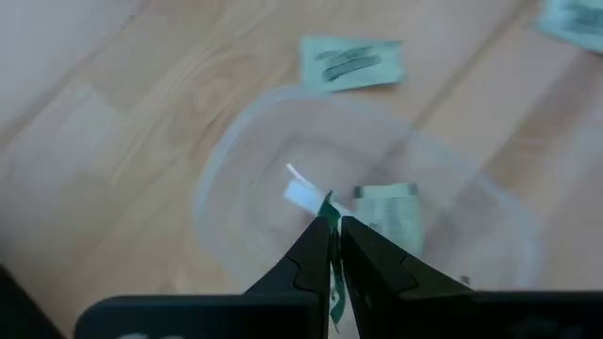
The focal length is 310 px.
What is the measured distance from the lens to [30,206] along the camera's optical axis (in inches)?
7.80

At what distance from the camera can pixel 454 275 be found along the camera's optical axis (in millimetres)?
173

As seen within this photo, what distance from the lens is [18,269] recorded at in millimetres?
194

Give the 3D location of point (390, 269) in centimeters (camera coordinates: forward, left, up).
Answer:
(6.7, -1.9, -2.1)

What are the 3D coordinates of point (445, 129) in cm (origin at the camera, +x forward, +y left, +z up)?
(18.2, -8.5, 2.6)

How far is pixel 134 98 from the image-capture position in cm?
20.0

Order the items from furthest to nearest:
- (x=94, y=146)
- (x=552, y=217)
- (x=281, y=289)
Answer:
(x=94, y=146) > (x=552, y=217) > (x=281, y=289)

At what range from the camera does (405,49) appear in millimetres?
189

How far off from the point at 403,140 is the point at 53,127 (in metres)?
0.229

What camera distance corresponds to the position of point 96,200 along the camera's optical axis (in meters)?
0.195

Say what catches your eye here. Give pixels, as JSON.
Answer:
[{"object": "Stevia packet", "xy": [338, 306]}]

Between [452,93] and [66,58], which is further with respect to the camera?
[66,58]

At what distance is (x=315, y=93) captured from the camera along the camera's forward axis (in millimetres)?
191

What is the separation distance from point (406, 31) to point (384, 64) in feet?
0.087

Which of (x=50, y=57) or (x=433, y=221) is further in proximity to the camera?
(x=50, y=57)

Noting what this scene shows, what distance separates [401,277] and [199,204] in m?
0.151

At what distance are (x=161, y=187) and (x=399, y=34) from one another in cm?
17.9

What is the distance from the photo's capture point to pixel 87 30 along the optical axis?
0.208 metres
